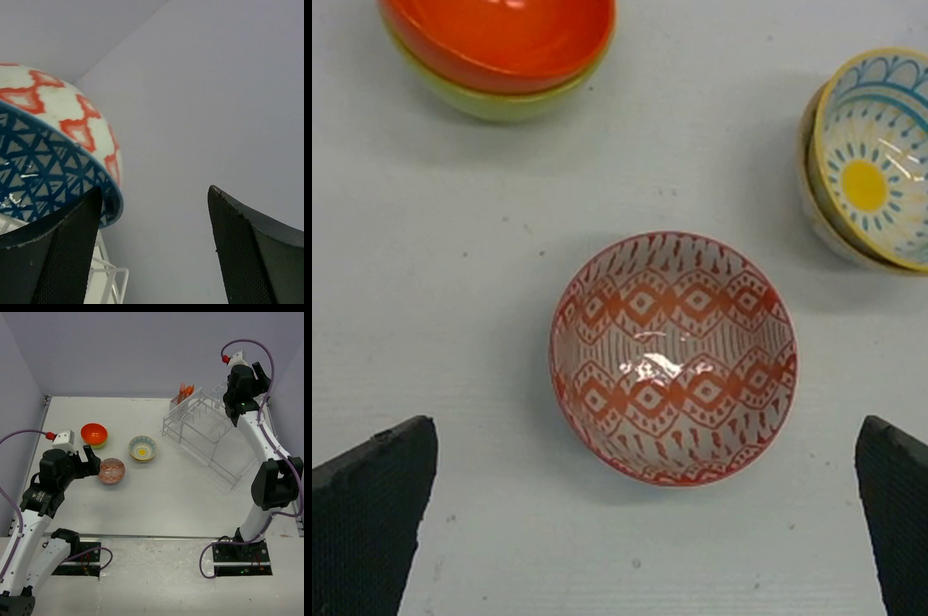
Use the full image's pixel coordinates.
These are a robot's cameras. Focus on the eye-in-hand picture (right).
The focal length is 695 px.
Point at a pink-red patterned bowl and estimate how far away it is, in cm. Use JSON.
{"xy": [675, 357], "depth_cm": 36.1}
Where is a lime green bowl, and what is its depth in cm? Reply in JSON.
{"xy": [493, 102], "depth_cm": 31.4}
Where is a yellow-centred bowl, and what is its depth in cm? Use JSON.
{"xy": [905, 155], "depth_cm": 40.6}
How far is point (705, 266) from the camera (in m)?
0.342
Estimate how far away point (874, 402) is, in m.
0.397
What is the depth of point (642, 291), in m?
0.353
